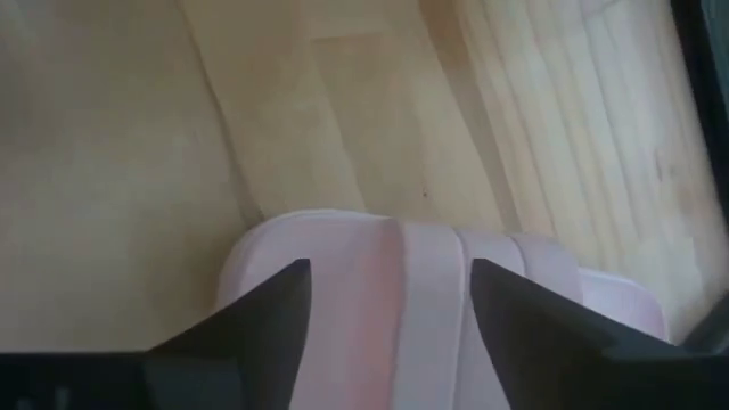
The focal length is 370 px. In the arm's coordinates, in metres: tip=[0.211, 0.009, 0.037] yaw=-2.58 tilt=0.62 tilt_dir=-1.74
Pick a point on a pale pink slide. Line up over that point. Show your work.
Pale pink slide: at (403, 335)
Going straight down, the gripper lands at: (379, 267)
Offset right in the image ≈ 0.004 m
Offset up in the image ≈ -0.020 m
Image right, in the arm's axes = (cos(yaw), sin(yaw)) = (cos(-2.58), sin(-2.58)) = (-0.846, -0.533)
Image up, in the arm's axes = (-sin(yaw), cos(yaw)) = (0.533, -0.846)
Move = offset right · image right + offset up · image up = 0.004 · (-0.846, -0.533) + (-0.020) · (0.533, -0.846) = (-0.014, 0.015) m
New position = tip + move = (0.211, 0.009) + (-0.014, 0.015) = (0.197, 0.024) m
Distance to move = √((-0.014)² + 0.015²) = 0.021 m
Already lined up (within 0.02 m)? 0.021 ≥ 0.02, so no
